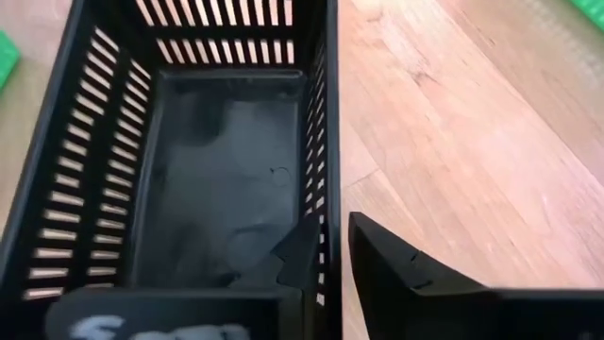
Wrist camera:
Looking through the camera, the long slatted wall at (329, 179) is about 10.2 centimetres away.
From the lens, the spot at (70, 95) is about 11.8 centimetres away.
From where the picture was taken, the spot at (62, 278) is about 11.5 centimetres away.
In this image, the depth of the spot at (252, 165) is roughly 15.8 centimetres.
